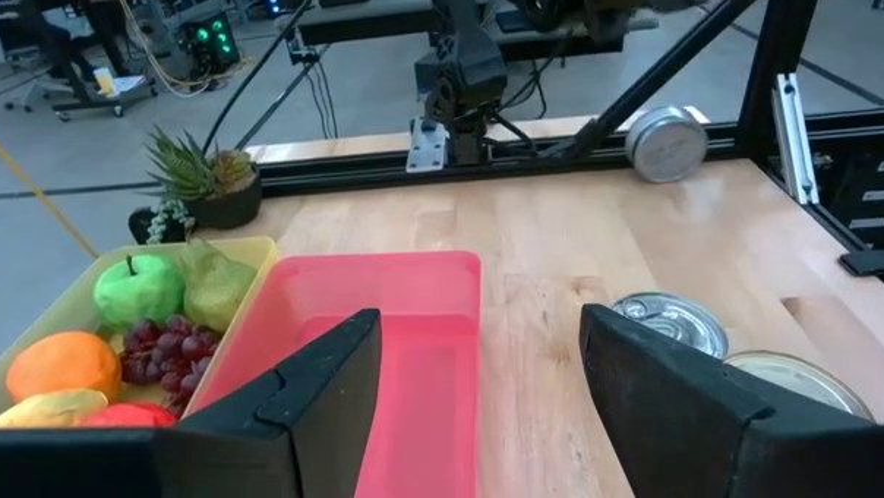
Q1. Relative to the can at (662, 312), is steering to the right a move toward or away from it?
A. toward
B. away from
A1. A. toward

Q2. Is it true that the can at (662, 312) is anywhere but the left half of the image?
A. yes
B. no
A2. A. yes

